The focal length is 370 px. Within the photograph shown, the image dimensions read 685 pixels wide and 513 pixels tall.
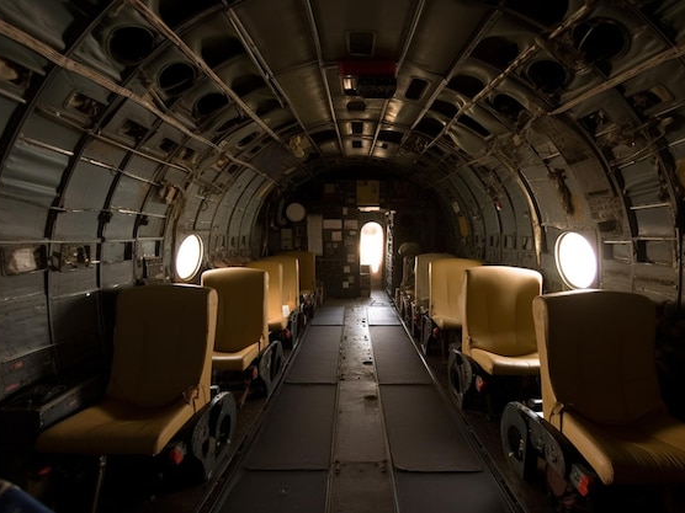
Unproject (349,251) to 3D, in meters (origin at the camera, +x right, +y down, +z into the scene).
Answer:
(0.25, -0.18, 12.69)

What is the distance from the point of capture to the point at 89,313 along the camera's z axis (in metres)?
4.02

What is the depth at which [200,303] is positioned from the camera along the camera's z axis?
11.4 ft

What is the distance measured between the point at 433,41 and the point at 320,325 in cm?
680

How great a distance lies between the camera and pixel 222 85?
3.92 m

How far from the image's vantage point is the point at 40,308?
11.2 feet

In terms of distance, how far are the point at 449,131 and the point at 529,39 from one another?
2.91 m

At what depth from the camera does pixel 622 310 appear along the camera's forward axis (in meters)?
3.05

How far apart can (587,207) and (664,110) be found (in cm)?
165

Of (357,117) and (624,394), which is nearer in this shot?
(624,394)

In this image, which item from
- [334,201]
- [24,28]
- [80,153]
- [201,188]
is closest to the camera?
[24,28]

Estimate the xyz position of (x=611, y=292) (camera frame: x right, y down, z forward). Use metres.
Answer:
(2.36, 0.31, 3.14)

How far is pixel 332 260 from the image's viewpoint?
12723 mm

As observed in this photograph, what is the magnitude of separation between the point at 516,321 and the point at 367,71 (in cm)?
354

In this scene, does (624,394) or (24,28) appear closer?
(24,28)

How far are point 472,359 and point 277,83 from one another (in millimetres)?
4140

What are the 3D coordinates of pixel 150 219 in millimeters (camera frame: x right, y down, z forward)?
(-2652, -514, 5129)

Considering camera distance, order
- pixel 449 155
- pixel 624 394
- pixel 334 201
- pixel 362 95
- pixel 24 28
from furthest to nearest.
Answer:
pixel 334 201 → pixel 449 155 → pixel 362 95 → pixel 624 394 → pixel 24 28

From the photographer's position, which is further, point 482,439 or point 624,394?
point 482,439

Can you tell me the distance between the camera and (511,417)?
3.36m

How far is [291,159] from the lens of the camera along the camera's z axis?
8531 millimetres

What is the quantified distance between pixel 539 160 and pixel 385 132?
10.9ft

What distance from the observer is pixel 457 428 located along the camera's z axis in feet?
13.8
